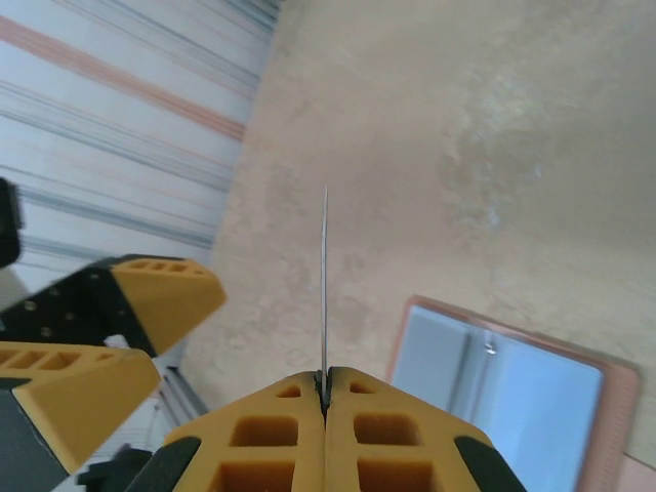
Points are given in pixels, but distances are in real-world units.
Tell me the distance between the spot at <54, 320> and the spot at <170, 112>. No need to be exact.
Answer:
Approximately 61 centimetres.
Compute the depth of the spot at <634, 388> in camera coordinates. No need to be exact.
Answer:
Approximately 20 centimetres.
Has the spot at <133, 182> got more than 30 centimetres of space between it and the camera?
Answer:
Yes.
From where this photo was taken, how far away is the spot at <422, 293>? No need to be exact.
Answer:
Approximately 33 centimetres.
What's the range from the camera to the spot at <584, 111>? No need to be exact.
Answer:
Looks like 26 centimetres.
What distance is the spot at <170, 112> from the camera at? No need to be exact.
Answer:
It's about 72 centimetres away.
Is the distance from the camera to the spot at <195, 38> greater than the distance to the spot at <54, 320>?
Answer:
Yes.
